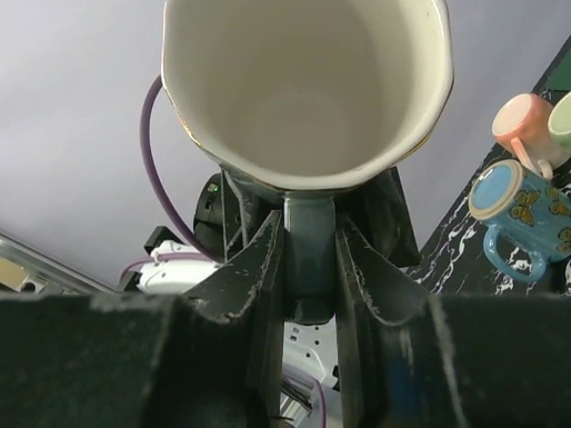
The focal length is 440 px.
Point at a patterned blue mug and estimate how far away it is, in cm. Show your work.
Position in the image: (522, 210)
Edges: (490, 261), (549, 185)
Apparent size = √((549 - 490)² + (261 - 185)²) = 96 px
Actual size ≈ 11.3 cm
Distance = focal length · actual size / apparent size = 440 · 11.3 / 96 = 51.8 cm
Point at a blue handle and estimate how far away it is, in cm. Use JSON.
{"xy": [539, 264], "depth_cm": 51.9}
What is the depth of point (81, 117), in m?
0.749
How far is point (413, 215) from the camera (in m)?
0.840
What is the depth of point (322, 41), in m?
0.149
